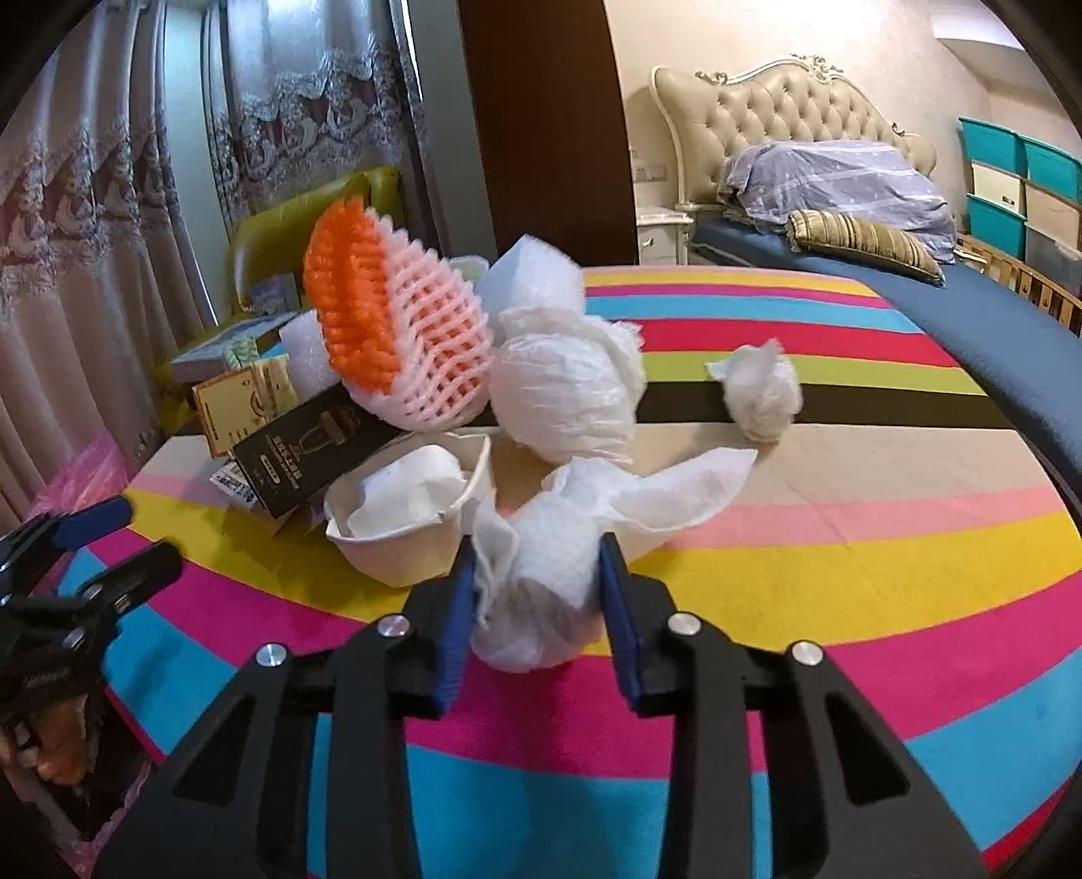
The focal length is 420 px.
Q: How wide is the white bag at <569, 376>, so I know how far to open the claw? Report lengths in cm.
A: Around 6.9 cm.
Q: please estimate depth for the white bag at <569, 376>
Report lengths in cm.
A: Around 17.4 cm.
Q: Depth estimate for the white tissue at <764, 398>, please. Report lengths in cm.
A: Around 17.5 cm.
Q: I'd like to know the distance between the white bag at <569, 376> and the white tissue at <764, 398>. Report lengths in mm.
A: Around 93 mm.
